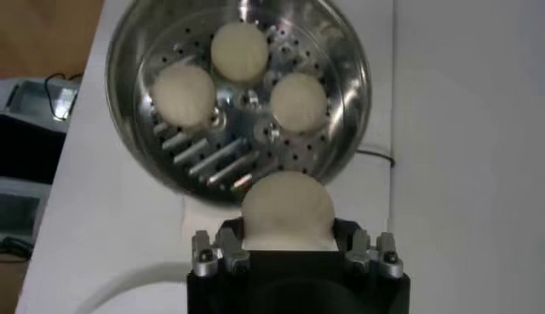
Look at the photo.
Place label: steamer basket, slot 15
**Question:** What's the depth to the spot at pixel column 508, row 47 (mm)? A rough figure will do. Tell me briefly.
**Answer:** Depth: 356 mm.

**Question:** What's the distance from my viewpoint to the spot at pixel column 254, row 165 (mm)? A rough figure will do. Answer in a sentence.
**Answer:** I'd estimate 377 mm.

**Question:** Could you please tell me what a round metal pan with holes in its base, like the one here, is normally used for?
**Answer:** It is normally used for steaming food.

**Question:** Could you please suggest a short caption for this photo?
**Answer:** Robot gripper holding a bun

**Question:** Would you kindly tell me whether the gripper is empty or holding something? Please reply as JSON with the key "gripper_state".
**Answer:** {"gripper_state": "holding something"}

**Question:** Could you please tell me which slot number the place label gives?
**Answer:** The label gives slot 15.

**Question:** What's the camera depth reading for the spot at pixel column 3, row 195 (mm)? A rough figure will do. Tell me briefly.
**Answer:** 901 mm from the camera.

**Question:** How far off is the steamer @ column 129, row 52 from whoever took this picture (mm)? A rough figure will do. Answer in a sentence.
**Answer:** It's roughly 329 mm from the lens.

